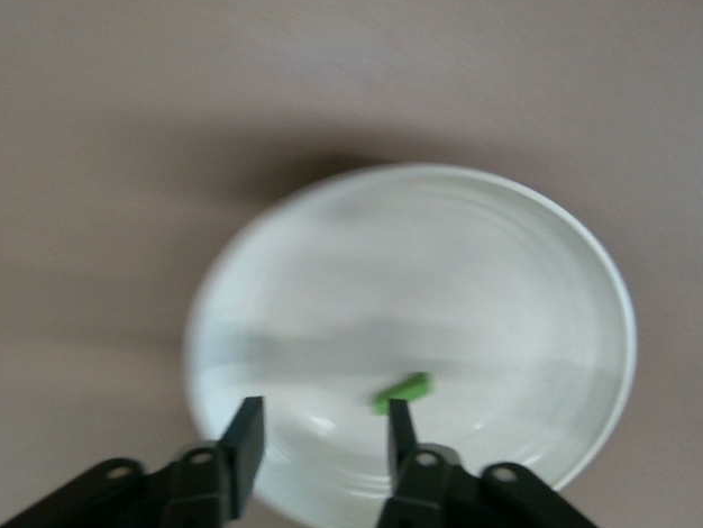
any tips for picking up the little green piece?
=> pinch it gently across its narrow sides
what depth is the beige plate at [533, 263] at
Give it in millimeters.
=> 197 mm.
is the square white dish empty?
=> The white dish is round, not square, and it has a small green piece in it.
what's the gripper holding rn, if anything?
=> nothing, jaws are open
